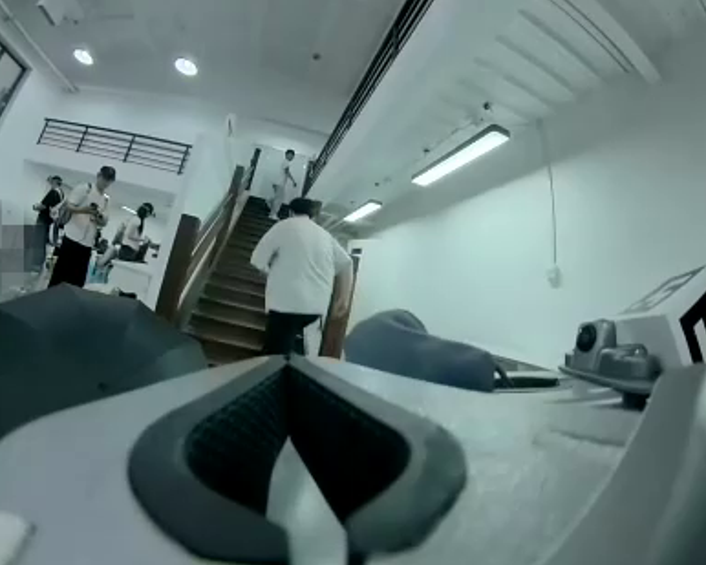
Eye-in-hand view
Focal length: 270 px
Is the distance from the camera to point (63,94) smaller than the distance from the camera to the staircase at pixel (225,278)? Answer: no
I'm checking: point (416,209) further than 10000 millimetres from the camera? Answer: no
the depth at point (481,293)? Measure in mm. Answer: 2642 millimetres
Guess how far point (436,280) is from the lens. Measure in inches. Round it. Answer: 130 inches
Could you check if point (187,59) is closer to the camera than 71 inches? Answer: no
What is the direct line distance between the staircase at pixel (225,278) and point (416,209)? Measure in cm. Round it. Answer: 272 centimetres
